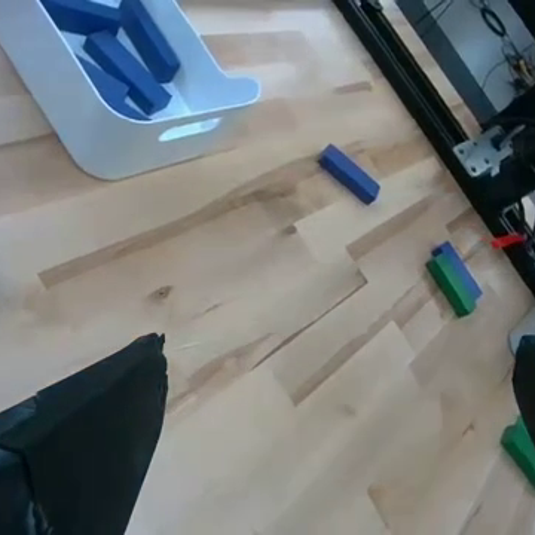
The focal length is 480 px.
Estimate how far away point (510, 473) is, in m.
0.49
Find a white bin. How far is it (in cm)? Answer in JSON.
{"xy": [119, 147], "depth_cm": 32.3}
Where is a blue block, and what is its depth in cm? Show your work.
Location: (336, 164)
Opposite edges: (324, 152), (375, 197)
Size in pixels = sqrt((375 - 324)**2 + (197 - 152)**2) = 68 px
True size ~ 7.4 cm
Depth = focal length * true size / size in pixels = 480 * 7.4 / 68 = 52.2 cm
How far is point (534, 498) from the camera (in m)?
0.49
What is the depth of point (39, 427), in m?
0.06
